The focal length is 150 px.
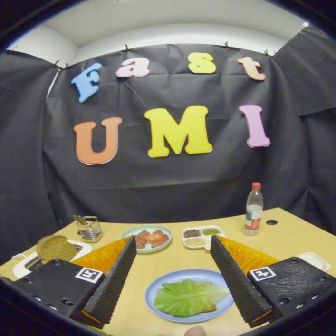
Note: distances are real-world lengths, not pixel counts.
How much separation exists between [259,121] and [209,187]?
1.901 feet

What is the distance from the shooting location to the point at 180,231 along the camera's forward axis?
0.62m

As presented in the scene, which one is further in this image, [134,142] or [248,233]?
[134,142]

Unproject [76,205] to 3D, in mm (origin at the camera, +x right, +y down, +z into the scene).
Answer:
(-591, 273, 821)

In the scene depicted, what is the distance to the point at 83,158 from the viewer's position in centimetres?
82.7

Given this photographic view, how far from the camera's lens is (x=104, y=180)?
827 millimetres

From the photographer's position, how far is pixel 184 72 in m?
0.82

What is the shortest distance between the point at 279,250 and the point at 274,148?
29.50 inches

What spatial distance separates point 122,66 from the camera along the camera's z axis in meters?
0.84

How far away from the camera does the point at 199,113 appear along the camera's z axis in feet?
2.74

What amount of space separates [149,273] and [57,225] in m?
0.81

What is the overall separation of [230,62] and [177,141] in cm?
83.9

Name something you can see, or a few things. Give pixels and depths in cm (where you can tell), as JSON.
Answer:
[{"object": "table", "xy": [287, 238], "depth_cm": 36.2}, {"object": "leafy greens", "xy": [188, 298]}, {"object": "light blue plate", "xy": [154, 289]}, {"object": "toaster", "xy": [23, 265]}, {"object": "bottle", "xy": [253, 209], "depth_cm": 46.2}]

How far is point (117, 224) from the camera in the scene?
0.72 m

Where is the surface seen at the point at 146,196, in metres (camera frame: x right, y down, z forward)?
(-0.119, 0.177, 0.829)

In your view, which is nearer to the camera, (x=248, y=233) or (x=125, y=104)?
(x=248, y=233)

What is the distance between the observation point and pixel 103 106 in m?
0.85
